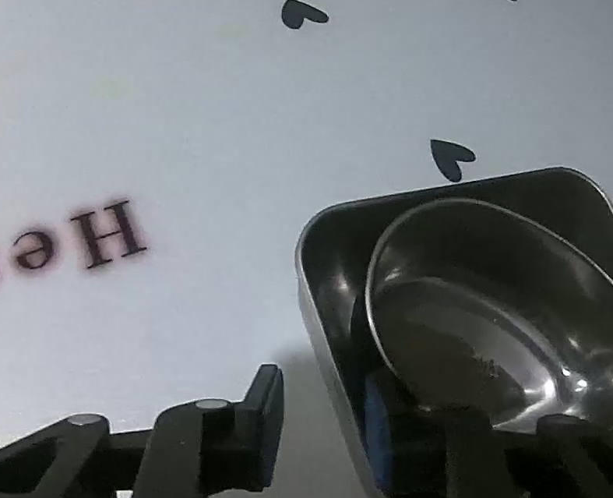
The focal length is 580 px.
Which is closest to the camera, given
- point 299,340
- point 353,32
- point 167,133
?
point 299,340

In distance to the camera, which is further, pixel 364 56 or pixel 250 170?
pixel 364 56

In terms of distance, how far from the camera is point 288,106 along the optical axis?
0.252 m

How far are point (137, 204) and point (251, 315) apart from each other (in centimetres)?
6.0

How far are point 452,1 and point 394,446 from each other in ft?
1.013

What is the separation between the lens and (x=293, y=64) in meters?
0.267

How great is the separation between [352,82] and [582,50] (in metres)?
0.182

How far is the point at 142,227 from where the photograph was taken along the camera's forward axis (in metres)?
0.208

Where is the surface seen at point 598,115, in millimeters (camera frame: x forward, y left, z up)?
(307, -171, 78)

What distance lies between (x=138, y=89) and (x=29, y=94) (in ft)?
0.159

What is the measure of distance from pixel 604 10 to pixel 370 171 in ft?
0.925

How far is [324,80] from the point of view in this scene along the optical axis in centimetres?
26.5

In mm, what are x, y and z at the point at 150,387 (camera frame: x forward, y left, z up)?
(181, 50, -45)

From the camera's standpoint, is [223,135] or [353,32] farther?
[353,32]

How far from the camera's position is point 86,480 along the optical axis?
0.240ft

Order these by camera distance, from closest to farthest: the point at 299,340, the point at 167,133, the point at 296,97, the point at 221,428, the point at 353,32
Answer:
the point at 221,428 < the point at 299,340 < the point at 167,133 < the point at 296,97 < the point at 353,32

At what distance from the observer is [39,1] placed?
25.2 centimetres

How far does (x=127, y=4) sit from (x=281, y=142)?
0.113 meters

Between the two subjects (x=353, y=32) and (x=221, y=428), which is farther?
(x=353, y=32)

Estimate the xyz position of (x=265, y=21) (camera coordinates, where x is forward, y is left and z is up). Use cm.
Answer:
(27.8, 2.1, 11.4)

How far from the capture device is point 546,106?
0.298m

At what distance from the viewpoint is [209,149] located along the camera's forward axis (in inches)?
9.12

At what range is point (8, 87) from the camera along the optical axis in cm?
22.4
